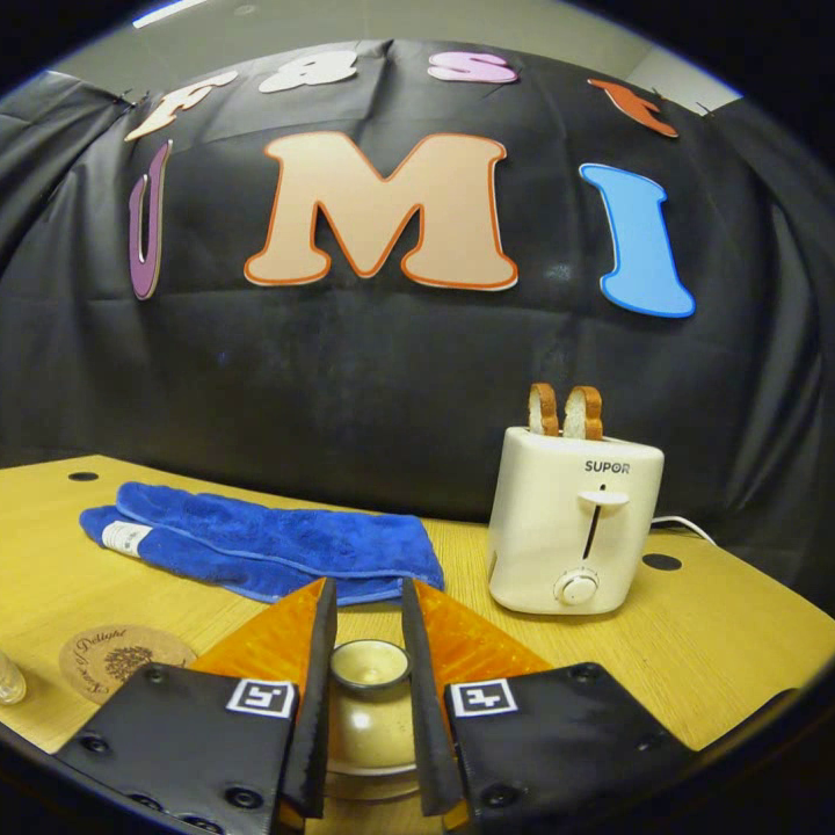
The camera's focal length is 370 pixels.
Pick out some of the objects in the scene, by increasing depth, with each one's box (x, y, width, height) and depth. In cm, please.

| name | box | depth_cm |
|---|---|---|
| white toaster | [488, 427, 175, 188] | 24.1 |
| blue towel | [80, 482, 364, 123] | 31.3 |
| bread slice | [562, 386, 41, 55] | 32.4 |
| bread slice | [529, 382, 31, 54] | 32.5 |
| blue letter cutout | [579, 164, 116, 154] | 38.4 |
| orange letter cutout | [245, 132, 272, 159] | 41.9 |
| purple letter cutout | [128, 140, 44, 160] | 50.4 |

